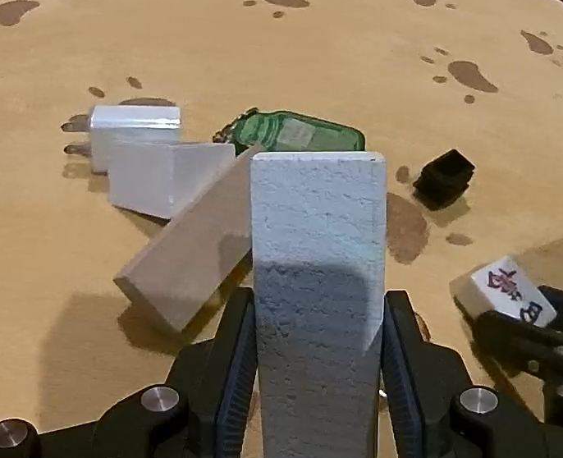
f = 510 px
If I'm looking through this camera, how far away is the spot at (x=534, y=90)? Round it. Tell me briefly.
It's 0.36 m away.
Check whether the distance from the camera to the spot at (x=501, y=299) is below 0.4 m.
Yes
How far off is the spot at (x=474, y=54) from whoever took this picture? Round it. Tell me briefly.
The camera is 0.38 m from the spot at (x=474, y=54).
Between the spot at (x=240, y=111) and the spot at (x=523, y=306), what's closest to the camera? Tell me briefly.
The spot at (x=523, y=306), by the look of it.
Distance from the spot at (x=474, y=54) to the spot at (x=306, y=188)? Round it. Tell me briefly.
0.34 m
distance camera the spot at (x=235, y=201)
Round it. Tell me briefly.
Estimated at 0.21 m.
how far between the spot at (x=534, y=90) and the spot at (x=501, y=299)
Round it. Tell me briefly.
That's roughly 0.24 m.
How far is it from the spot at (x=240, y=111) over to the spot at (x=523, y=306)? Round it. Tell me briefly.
Around 0.18 m.
